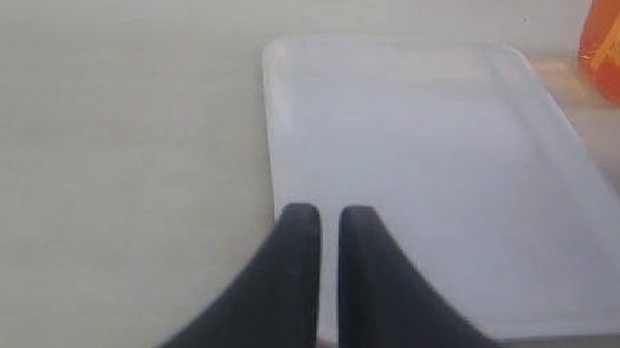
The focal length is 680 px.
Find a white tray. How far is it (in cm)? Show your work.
Pixel: (446, 137)
Opposite edges: (275, 191), (606, 183)
Apparent size = sqrt((606 - 275)^2 + (191 - 183)^2) = 331 px
Actual size: about 19.7 cm
Depth = focal length * actual size / apparent size = 680 * 19.7 / 331 = 40.5 cm
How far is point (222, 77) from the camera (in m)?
0.471
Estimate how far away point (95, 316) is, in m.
0.307
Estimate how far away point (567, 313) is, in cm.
33.0
